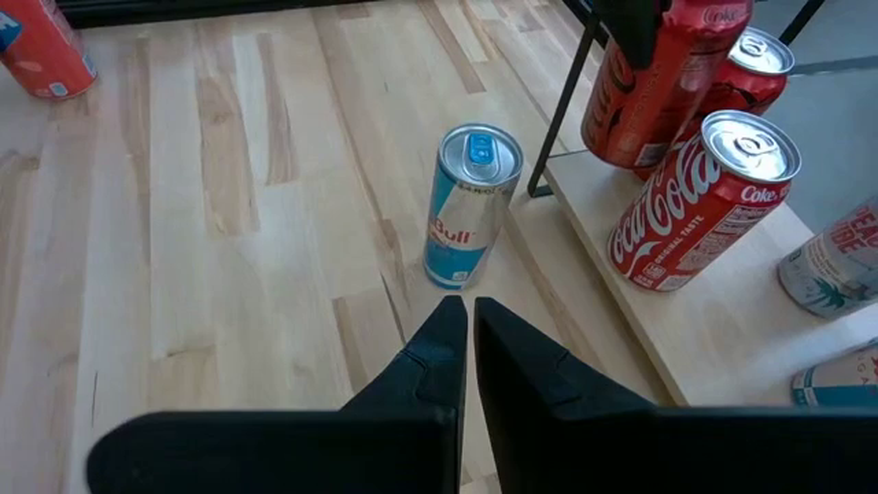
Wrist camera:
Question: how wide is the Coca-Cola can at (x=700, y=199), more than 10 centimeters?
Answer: no

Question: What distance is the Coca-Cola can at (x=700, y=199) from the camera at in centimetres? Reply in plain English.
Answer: The Coca-Cola can at (x=700, y=199) appears at a camera distance of 24.8 centimeters.

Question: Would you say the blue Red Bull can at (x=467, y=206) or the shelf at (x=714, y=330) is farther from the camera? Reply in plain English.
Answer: Of the blue Red Bull can at (x=467, y=206) and the shelf at (x=714, y=330), the one farther from the camera is the shelf.

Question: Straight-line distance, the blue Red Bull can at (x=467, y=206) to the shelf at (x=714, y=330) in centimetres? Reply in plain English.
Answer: The vector from the blue Red Bull can at (x=467, y=206) to the shelf at (x=714, y=330) has a length of 20.4 centimeters.

